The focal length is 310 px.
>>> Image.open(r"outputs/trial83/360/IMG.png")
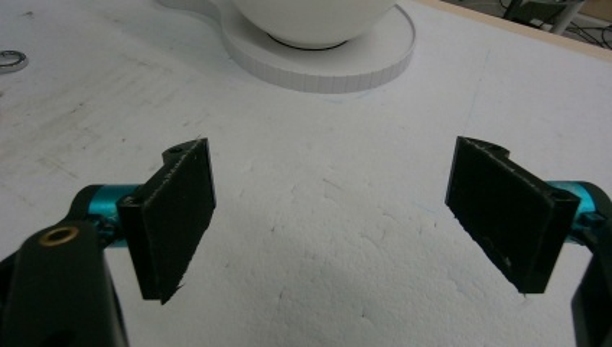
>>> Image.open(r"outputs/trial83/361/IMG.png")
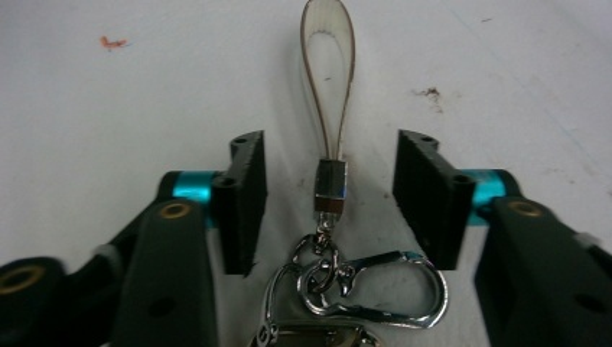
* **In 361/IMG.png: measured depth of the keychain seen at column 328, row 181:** 90 millimeters.
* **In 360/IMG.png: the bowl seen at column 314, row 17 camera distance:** 198 millimeters.
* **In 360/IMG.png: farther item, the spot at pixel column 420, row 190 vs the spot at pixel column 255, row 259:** The spot at pixel column 420, row 190.
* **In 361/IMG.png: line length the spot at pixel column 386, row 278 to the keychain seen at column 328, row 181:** 36 millimeters.
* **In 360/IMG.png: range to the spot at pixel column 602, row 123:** 230 millimeters.
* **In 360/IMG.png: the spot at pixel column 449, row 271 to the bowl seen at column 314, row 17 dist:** 166 millimeters.
